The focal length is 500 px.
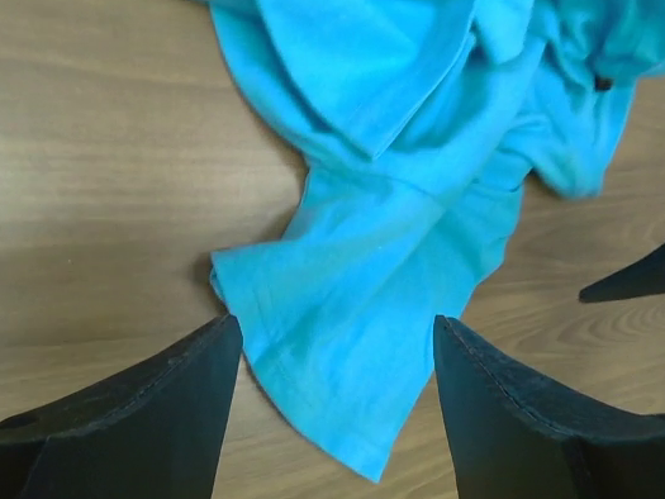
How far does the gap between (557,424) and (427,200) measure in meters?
0.181

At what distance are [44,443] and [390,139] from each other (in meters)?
0.189

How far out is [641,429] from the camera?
6.0cm

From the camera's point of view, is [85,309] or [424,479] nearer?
[85,309]

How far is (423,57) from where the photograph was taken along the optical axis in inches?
9.43

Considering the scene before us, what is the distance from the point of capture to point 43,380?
18.8 cm

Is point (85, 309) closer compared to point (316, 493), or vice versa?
point (85, 309)

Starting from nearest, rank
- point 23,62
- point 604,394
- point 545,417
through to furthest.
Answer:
point 545,417, point 23,62, point 604,394

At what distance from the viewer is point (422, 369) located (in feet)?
0.901

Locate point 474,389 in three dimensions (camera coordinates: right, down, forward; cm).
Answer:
(3.0, 2.9, 10.1)

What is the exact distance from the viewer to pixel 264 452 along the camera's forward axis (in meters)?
0.232

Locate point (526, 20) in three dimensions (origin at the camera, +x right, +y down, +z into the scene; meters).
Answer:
(0.102, -0.120, 0.259)

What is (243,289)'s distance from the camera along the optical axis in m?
0.217

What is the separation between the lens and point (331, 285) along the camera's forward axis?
234mm

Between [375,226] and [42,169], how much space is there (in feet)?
0.441

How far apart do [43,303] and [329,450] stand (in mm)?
146

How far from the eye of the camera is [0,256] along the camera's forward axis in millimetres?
181

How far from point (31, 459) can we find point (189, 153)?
171 millimetres

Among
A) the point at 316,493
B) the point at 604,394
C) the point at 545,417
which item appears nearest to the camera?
the point at 545,417

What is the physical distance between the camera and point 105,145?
0.197 m

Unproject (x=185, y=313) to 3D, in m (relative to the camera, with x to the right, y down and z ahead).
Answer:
(-0.062, 0.027, 0.213)

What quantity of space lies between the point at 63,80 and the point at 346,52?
0.115 metres

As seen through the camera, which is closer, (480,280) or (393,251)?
(393,251)
